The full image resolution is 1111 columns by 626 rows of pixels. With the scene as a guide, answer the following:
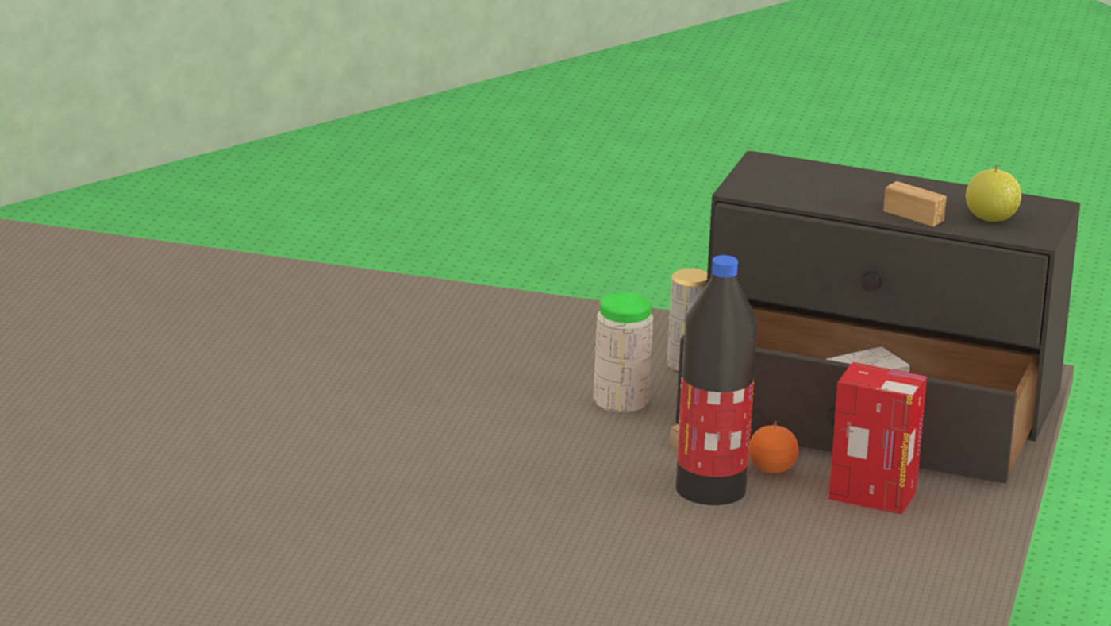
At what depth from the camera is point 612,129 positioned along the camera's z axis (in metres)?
7.039

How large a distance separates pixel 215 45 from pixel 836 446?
2795mm

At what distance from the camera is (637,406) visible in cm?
447.7

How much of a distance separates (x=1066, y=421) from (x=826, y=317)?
132.6cm

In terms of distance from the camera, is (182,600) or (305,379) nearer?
(182,600)

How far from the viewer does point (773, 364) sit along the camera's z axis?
171.84 inches

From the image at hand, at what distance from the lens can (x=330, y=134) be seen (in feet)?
22.814

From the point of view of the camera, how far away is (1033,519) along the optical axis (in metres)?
4.260

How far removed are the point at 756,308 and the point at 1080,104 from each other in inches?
113.70

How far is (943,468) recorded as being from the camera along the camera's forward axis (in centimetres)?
434.4

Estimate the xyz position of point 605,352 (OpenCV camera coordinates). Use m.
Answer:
(0.064, 0.051, 4.448)

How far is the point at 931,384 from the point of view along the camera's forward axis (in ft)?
14.122

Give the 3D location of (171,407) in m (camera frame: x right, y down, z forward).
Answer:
(-0.495, 0.122, 4.447)

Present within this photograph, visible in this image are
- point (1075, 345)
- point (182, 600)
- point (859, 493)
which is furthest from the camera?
point (1075, 345)

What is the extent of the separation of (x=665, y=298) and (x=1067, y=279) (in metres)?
1.855

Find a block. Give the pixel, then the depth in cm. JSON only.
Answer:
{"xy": [914, 203], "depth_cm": 440.1}

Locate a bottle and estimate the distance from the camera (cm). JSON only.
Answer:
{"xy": [716, 391], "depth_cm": 419.1}

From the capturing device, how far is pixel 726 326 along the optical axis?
163.80 inches

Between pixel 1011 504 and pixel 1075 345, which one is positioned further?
pixel 1075 345
